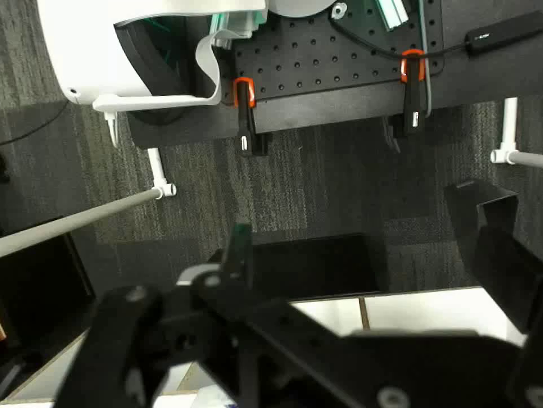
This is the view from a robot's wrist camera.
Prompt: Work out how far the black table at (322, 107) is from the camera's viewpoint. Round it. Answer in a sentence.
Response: The picture puts the black table at (322, 107) at a depth of 0.57 m.

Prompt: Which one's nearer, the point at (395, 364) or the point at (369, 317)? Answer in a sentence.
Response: The point at (395, 364) and the point at (369, 317) differ in depth, and the closer of them is the point at (395, 364).

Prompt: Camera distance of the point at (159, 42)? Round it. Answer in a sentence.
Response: The point at (159, 42) has a depth from the camera of 0.50 m.

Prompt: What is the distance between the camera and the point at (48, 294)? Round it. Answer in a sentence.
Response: The camera is separated from the point at (48, 294) by 1.34 m.

